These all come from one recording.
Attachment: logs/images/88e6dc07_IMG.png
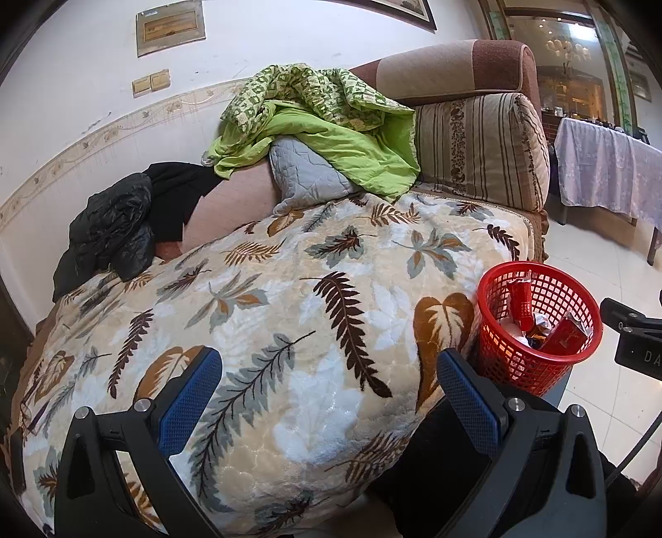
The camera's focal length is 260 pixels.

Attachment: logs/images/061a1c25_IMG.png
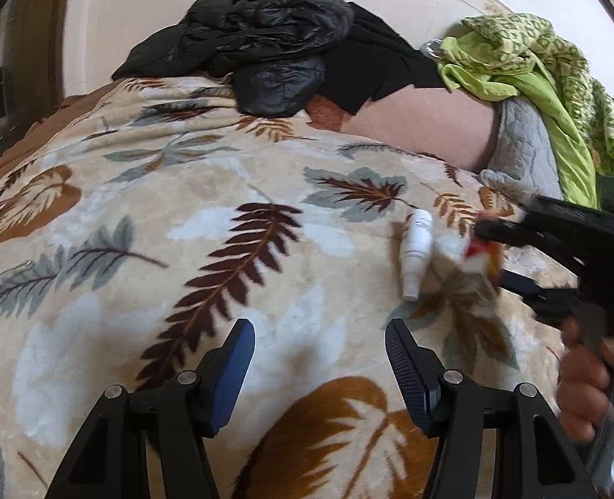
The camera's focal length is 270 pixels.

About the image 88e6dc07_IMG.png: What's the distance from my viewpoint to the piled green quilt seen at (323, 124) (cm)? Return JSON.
{"answer_cm": 76.2}

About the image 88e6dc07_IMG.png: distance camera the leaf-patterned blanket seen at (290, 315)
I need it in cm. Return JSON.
{"answer_cm": 35.2}

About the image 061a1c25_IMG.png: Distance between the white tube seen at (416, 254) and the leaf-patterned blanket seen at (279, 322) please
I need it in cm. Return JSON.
{"answer_cm": 13.4}

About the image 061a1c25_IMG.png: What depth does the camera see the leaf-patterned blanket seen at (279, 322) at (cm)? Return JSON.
{"answer_cm": 17.7}

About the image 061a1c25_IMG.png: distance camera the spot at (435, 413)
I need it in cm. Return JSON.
{"answer_cm": 5.8}

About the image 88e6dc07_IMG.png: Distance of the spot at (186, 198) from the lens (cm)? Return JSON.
{"answer_cm": 72.2}

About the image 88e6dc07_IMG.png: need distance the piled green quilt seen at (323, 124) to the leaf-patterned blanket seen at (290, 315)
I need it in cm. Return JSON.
{"answer_cm": 70.4}

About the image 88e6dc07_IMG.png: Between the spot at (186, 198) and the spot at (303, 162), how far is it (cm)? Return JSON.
{"answer_cm": 40.9}

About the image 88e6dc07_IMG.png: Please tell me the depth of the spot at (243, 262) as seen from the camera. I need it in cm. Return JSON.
{"answer_cm": 51.8}

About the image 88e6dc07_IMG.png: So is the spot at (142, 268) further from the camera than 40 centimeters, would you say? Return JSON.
{"answer": true}

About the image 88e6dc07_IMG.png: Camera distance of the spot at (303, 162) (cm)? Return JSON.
{"answer_cm": 77.1}

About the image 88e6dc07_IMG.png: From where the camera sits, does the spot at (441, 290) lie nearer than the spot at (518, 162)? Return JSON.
{"answer": true}

